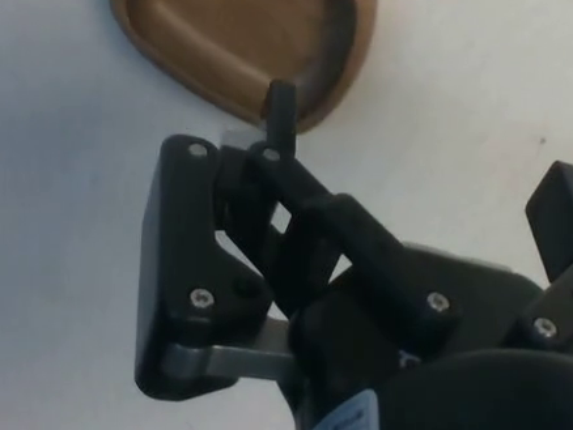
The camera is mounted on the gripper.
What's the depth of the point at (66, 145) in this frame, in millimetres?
345 millimetres.
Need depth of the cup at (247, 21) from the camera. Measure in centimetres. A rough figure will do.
32 centimetres.
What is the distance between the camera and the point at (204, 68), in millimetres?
323 millimetres.
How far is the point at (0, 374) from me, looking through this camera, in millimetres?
421 millimetres.
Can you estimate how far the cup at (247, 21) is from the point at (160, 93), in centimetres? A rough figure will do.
5 centimetres.
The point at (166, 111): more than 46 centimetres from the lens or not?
No.
